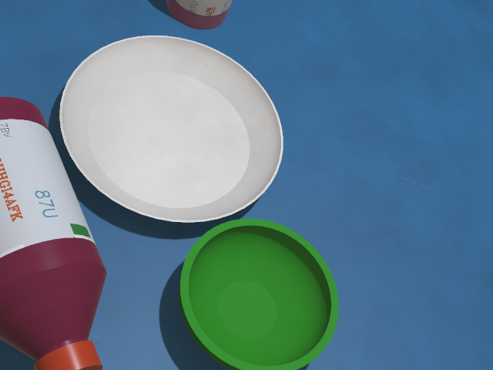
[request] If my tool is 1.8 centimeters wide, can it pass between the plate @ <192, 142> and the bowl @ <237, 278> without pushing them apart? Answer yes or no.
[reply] no
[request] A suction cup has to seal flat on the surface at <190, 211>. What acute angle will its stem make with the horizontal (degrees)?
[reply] 53°
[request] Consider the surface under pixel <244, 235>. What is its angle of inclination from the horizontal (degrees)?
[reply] 67°
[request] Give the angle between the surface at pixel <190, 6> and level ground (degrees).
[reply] 90°
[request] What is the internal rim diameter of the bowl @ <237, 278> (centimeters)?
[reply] 8.5 centimeters
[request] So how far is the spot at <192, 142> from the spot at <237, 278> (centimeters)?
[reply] 10.0 centimeters
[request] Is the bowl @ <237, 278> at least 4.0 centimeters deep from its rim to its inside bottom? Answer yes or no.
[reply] no
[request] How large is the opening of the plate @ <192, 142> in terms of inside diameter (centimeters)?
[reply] 14.3 centimeters
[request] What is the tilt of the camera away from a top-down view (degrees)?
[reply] 35°
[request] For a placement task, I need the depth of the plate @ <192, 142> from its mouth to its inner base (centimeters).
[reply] 1.6 centimeters
